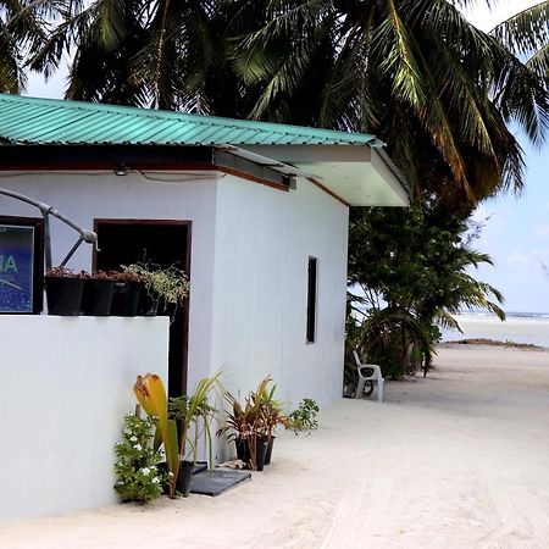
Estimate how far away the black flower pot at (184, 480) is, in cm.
791.0
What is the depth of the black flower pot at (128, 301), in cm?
769.1
